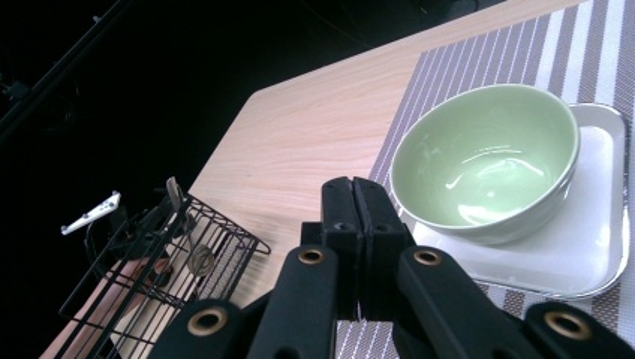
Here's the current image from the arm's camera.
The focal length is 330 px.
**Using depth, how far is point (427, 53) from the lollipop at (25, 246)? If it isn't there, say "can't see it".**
can't see it

